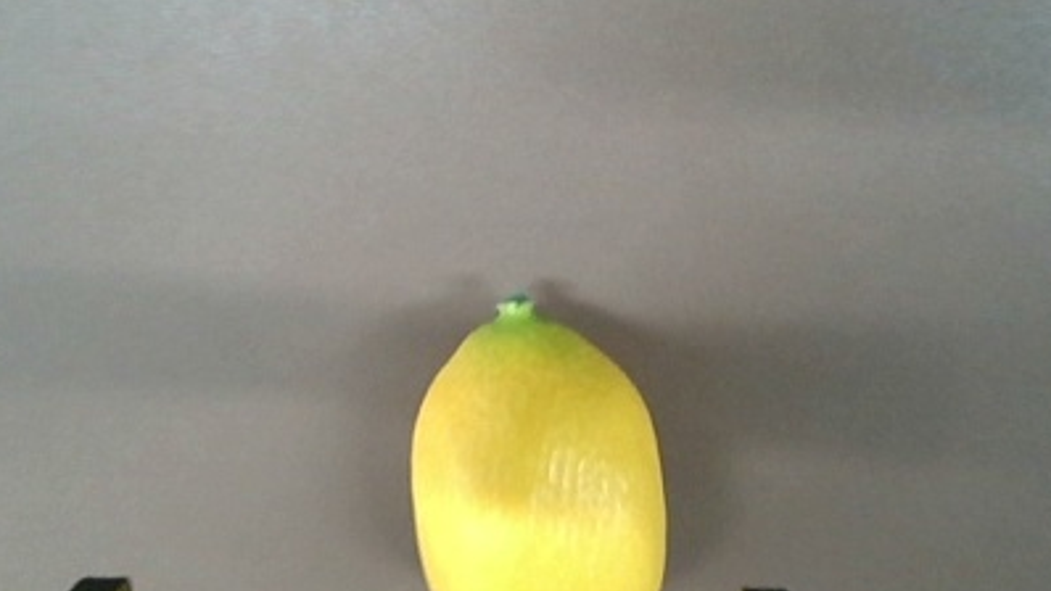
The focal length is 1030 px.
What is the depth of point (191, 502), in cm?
29.7
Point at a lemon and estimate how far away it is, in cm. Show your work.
Location: (542, 486)
Opposite edges: (414, 497), (663, 474)
Apparent span = sqrt((663 - 414)^2 + (497 - 474)^2) = 250 px
Real span: about 5.9 cm
Distance = focal length * real span / apparent span = 1030 * 5.9 / 250 = 24.3 cm
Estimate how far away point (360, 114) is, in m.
0.267
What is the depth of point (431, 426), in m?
0.246
